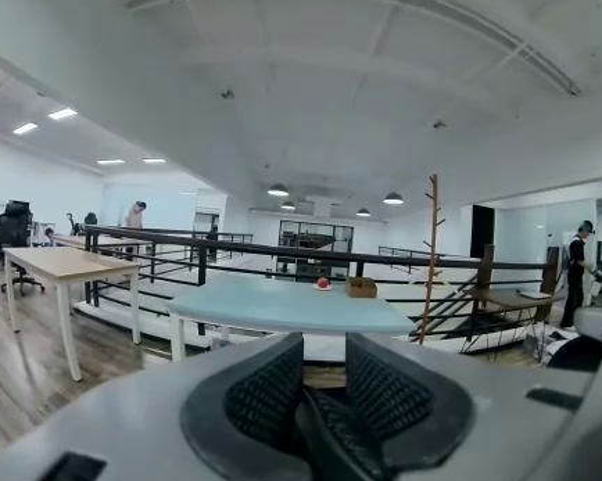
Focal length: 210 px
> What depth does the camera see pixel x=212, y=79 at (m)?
3.00 meters
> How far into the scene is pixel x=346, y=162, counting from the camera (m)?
5.92 meters
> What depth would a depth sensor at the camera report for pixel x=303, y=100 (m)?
3.52 meters
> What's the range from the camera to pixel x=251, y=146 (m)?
5.51 meters
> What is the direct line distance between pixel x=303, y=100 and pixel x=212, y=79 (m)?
1.69 meters
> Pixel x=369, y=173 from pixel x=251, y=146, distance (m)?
3.77 meters
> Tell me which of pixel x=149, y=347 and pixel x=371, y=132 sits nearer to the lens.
pixel x=149, y=347
